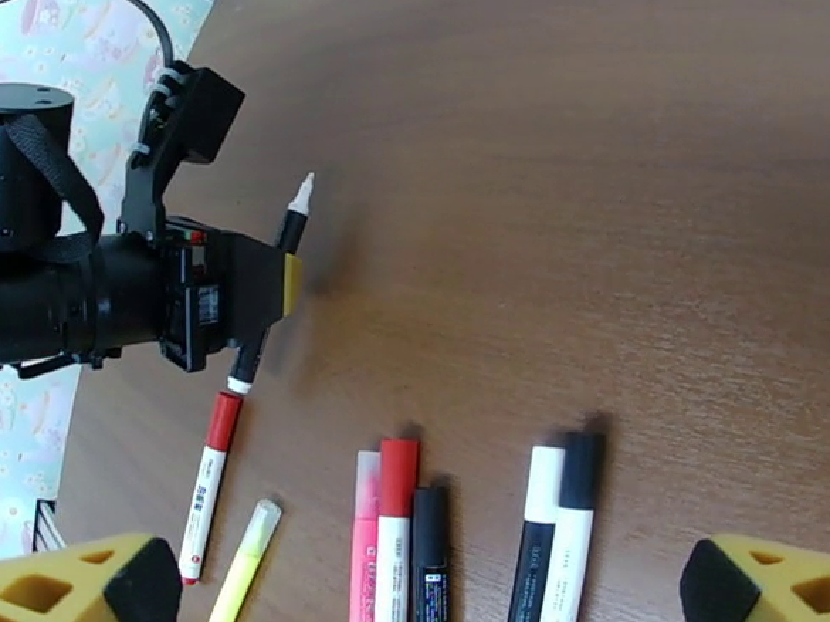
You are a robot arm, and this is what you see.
Operator: The gripper is over the red cap seen at <399, 452> and must go to the red-and-white pen seen at <226, 406>. Which way across the image should it move, right or left? Answer in JSON.
Robot: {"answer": "left"}
Operator: Sorting the white cap seen at <541, 503> and the red-and-white pen seen at <226, 406> by pixel x in ascending order, which comes first, the red-and-white pen seen at <226, 406> or the white cap seen at <541, 503>? Answer in JSON.
Robot: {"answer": "the red-and-white pen"}
Operator: Which way should a wrist camera swing, right or left, to re-center its view from the white cap seen at <541, 503> to the red cap seen at <399, 452>? Answer in JSON.
Robot: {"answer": "left"}
Operator: If you set aside whichever of the red-and-white pen seen at <226, 406> and the white cap seen at <541, 503> is farther from the camera, is the white cap seen at <541, 503> what remains? Answer in JSON.
Robot: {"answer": "yes"}
